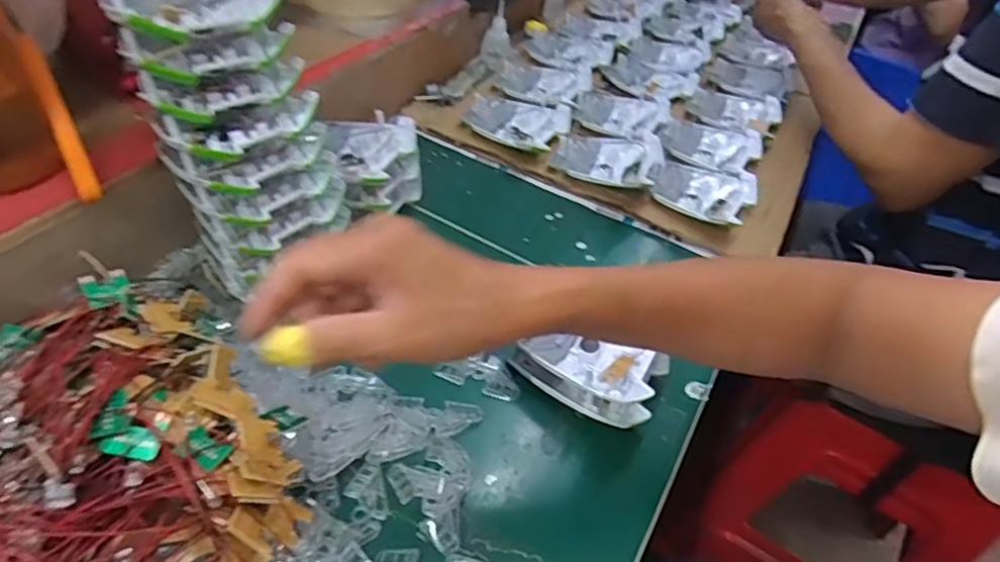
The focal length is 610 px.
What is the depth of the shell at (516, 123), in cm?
69.6
